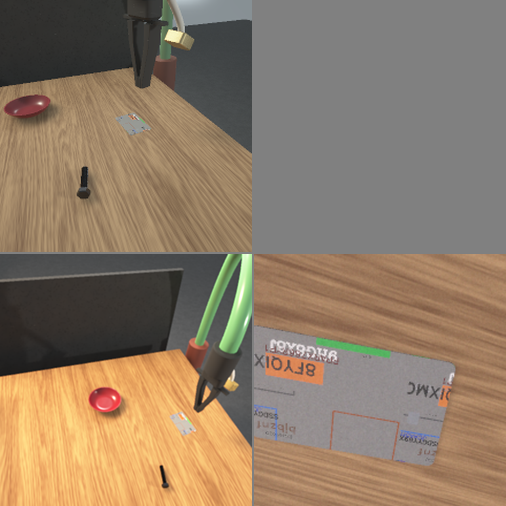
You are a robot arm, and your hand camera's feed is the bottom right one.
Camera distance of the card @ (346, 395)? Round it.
0.19m
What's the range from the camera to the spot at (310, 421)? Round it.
0.20m
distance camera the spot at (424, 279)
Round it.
0.17m
